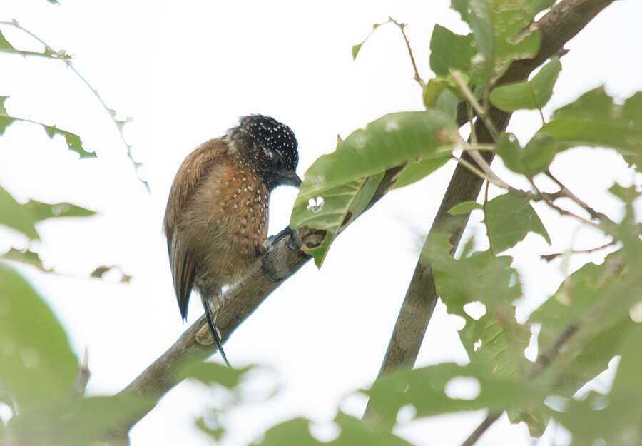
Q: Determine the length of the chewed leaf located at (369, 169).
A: approx. 6.7 cm
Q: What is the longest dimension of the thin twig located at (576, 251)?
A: approx. 2.9 cm
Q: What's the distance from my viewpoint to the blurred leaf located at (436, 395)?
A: approx. 36.5 cm
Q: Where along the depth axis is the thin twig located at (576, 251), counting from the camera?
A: approx. 45.2 cm
